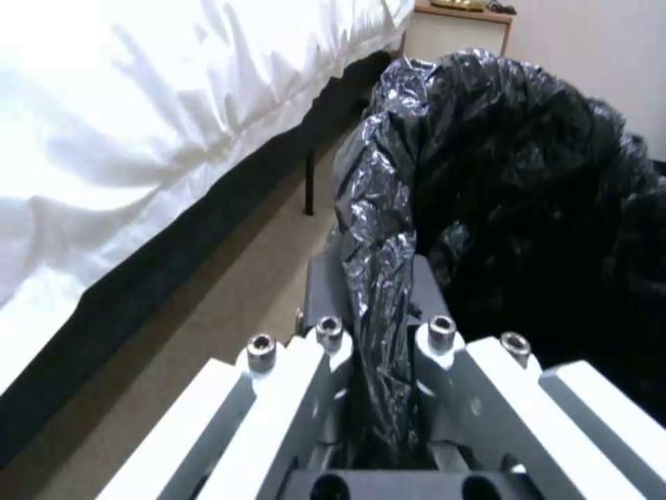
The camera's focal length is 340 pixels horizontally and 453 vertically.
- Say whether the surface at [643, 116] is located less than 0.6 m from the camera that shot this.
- no
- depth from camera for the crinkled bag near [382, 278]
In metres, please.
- 0.099 m
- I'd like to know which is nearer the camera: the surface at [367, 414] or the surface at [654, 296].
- the surface at [367, 414]
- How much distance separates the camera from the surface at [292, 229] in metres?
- 1.030 m
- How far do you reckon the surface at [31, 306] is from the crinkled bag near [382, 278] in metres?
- 0.292 m
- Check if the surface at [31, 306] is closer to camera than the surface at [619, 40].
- yes
